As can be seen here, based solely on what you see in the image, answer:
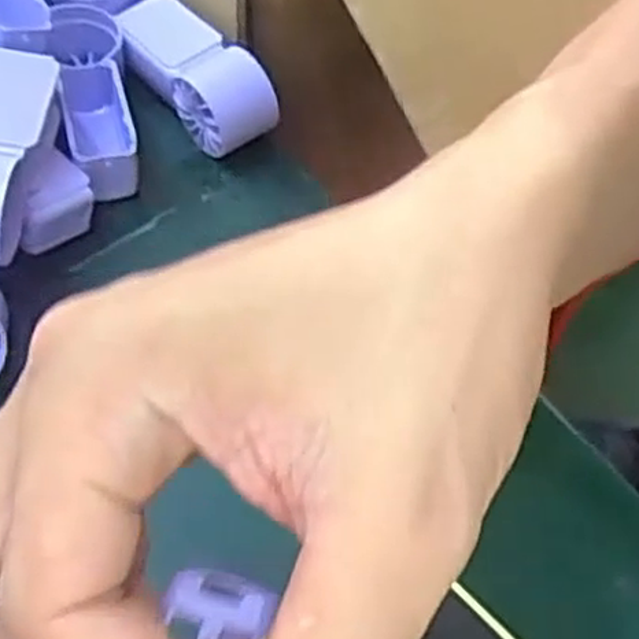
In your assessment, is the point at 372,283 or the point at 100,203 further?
the point at 100,203

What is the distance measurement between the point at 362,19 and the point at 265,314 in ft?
0.882

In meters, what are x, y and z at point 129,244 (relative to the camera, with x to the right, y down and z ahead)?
(-0.081, -0.032, 0.407)

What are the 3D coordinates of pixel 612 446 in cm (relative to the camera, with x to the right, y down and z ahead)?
(16.1, 7.0, 51.0)

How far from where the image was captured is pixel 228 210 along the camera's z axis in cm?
42.7

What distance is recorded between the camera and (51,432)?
0.155 metres

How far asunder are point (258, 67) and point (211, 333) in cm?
28.3

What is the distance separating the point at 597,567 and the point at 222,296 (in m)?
0.228

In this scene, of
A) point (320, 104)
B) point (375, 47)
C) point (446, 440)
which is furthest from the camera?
point (320, 104)

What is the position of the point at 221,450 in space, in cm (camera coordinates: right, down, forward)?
(-1.6, 2.2, 15.9)

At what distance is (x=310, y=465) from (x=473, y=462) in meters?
0.027

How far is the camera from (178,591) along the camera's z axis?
187 millimetres

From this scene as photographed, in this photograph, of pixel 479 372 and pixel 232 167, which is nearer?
pixel 479 372

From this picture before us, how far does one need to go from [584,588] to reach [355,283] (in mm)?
213

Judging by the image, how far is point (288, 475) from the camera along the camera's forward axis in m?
0.160

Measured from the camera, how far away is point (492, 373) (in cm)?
16.1

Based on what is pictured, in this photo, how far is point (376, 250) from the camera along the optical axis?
0.174 meters

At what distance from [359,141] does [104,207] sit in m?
0.172

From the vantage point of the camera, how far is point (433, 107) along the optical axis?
0.414 metres

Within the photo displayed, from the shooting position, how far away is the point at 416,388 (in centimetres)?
15.6

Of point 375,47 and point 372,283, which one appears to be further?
point 375,47

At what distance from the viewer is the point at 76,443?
154 millimetres

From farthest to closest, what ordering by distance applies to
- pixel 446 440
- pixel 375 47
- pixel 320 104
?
1. pixel 320 104
2. pixel 375 47
3. pixel 446 440
